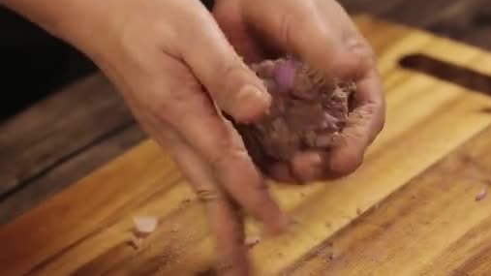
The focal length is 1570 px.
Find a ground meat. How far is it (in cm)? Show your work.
Location: (296, 111)
Edge pixels: (252, 157), (327, 79)
Apparent size = sqrt((327 - 252)**2 + (157 - 79)**2) = 108 px
True size ~ 5.9 cm
Distance = focal length * true size / apparent size = 1570 * 5.9 / 108 = 85.8 cm
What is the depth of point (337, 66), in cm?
78.4
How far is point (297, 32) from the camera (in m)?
0.826
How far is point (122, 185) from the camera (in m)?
0.973
